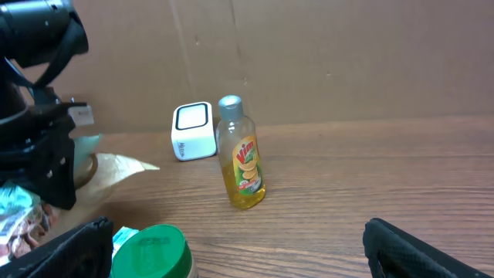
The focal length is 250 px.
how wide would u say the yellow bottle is 5.5 centimetres
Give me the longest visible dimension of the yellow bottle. 16.5 centimetres
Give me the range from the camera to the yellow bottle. 33.0 centimetres
